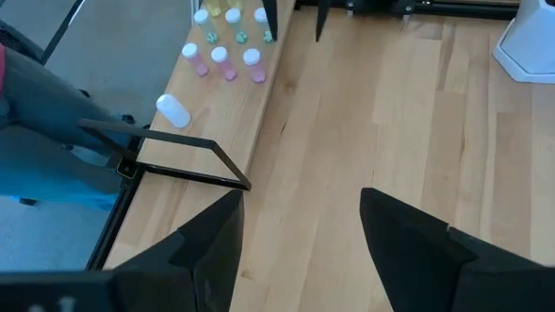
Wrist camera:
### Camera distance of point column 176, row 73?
22.6 inches

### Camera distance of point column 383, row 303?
16.4 inches

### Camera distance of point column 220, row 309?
3.0 inches

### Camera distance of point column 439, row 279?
2.6 inches

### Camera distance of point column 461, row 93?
19.9 inches

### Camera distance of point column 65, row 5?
87.5 inches

